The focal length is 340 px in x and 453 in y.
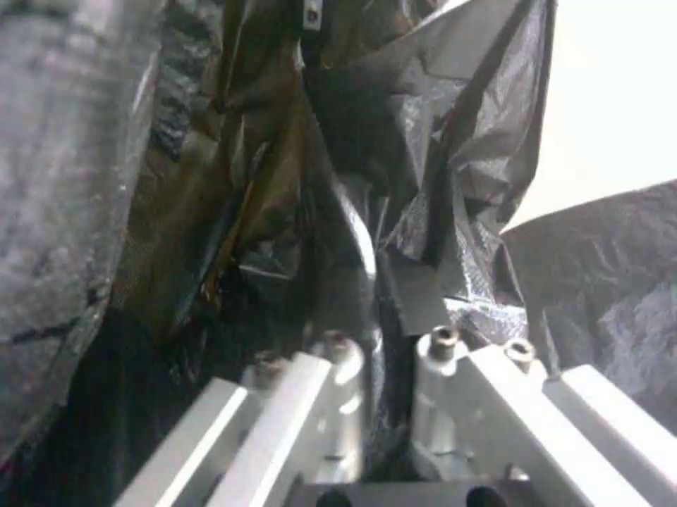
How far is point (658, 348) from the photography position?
324 mm

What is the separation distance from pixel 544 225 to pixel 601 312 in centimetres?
9.5

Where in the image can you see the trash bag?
[424,232]

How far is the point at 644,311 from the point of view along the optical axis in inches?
13.18

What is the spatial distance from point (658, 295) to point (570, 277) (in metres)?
0.072

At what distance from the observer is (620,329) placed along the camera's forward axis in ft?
1.124

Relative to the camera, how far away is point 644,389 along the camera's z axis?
1.058 ft

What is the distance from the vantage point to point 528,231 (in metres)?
0.419

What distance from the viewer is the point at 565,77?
483mm

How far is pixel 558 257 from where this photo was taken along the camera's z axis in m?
0.392

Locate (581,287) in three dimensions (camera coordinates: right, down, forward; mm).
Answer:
(263, 28, 372)

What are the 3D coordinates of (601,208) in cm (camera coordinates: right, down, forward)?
(29.0, -3.8, 37.8)

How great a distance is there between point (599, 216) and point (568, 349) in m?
0.117

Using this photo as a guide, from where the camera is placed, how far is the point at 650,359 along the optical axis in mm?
325
